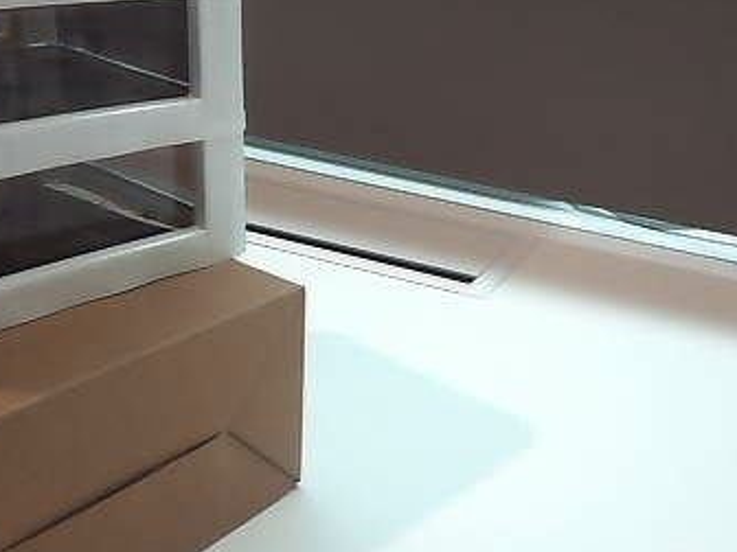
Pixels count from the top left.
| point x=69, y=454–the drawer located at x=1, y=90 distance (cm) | 11.1 |
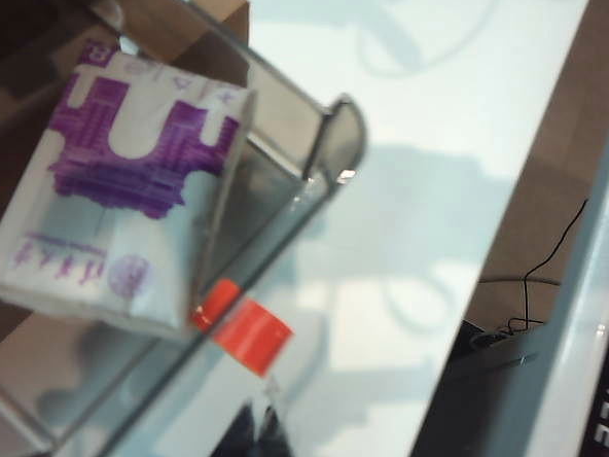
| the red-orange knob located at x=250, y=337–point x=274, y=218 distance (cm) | 12.9 |
